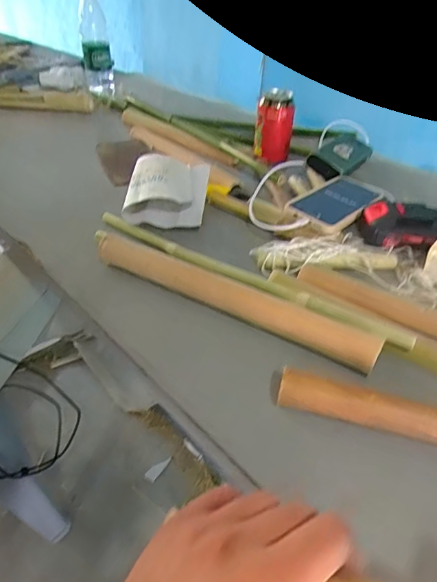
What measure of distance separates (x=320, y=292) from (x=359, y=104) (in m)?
1.216

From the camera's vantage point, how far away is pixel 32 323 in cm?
77.9

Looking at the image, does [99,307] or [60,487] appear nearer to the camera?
[99,307]

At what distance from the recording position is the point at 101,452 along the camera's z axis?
1.202 metres

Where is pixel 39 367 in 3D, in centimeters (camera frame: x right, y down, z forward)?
(-57.6, 24.5, 138.2)

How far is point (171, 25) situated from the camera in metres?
1.470

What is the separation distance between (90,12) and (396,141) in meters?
0.881

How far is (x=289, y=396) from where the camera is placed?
0.358 meters

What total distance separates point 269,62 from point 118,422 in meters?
1.270

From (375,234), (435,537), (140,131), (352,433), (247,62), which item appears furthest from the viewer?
(247,62)

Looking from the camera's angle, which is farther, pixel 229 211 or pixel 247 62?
pixel 247 62

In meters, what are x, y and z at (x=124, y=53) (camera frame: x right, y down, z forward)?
(-0.421, -1.064, 1.966)

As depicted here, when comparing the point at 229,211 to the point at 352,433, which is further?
the point at 229,211

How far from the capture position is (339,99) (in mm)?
1508

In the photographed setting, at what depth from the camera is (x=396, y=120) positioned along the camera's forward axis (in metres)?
1.286

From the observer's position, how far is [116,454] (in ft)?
3.984

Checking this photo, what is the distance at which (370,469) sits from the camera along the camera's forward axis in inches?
12.87

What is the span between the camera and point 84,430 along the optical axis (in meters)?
1.205

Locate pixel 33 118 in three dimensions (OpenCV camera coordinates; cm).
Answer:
(-38.9, -36.2, 92.0)

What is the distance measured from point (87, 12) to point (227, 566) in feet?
3.462

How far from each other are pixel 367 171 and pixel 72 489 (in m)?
1.039

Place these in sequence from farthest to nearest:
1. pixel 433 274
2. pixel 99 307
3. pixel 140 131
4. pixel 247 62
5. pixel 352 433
pixel 247 62, pixel 140 131, pixel 433 274, pixel 99 307, pixel 352 433

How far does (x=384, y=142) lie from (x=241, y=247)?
922 millimetres
